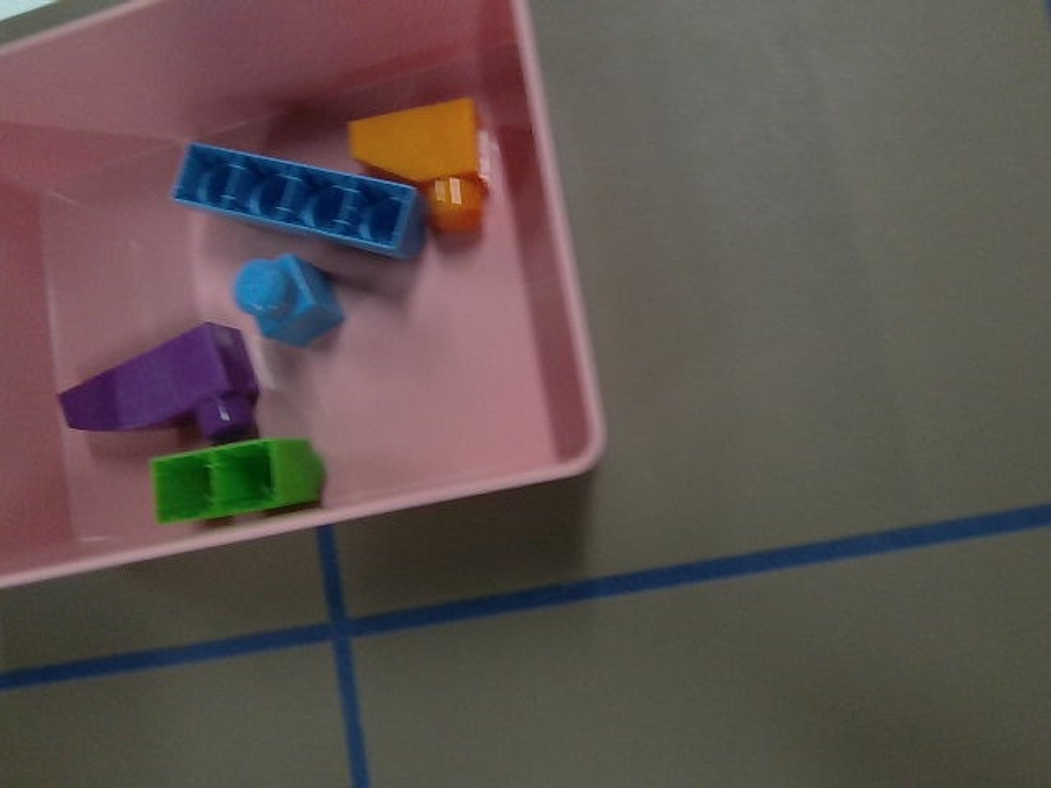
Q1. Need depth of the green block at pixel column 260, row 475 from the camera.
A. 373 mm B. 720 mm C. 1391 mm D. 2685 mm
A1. A

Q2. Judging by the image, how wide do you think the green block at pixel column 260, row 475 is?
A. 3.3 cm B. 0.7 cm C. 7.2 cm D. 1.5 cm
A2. A

